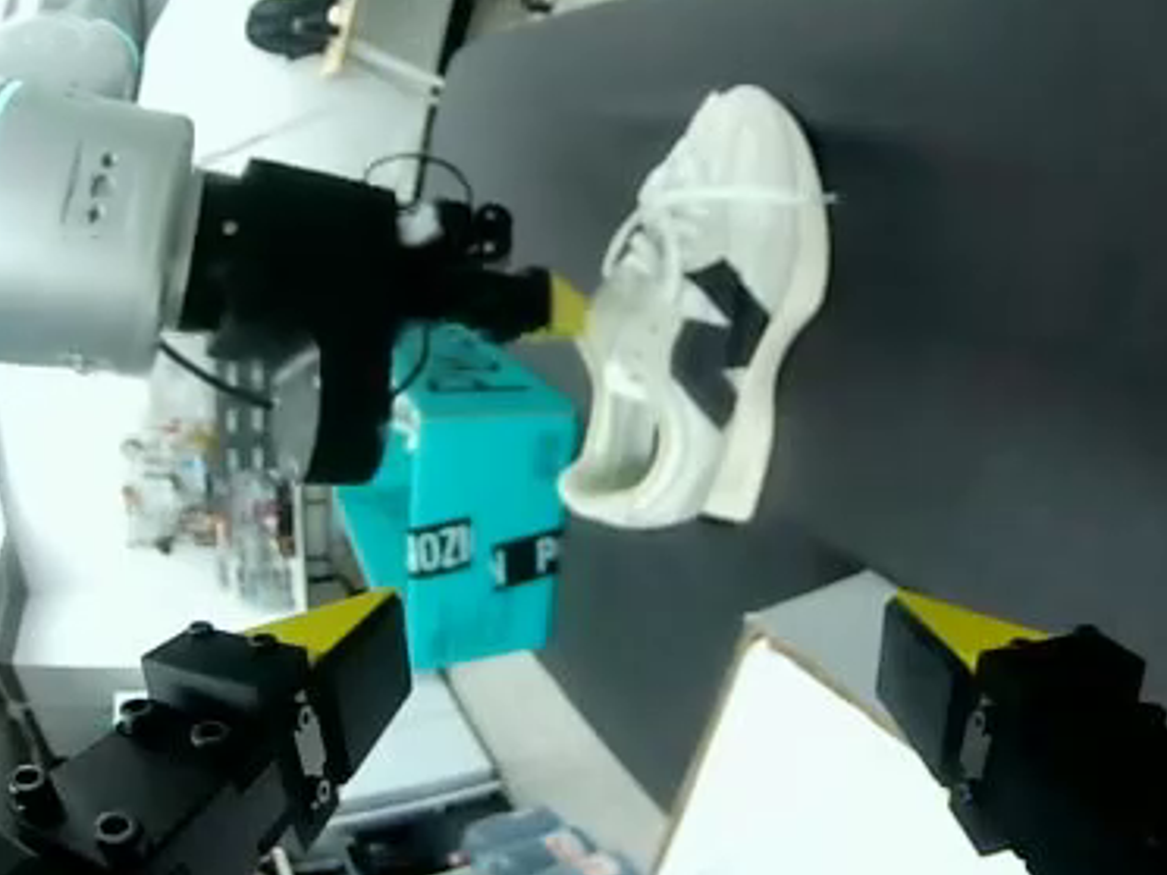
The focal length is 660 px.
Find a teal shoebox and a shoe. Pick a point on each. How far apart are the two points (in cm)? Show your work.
Teal shoebox: pixel (453, 525), depth ≈ 56.5 cm
Shoe: pixel (713, 286), depth ≈ 38.1 cm
Difference across the image ≈ 28.7 cm
Depth difference = 56.5 - 38.1 = 18.4 cm
Total distance = √(difference across the image² + depth difference²) = √(28.7² + 18.4²) = 34.1 cm
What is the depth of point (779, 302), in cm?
38.5
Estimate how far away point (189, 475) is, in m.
2.856
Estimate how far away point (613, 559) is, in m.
0.572
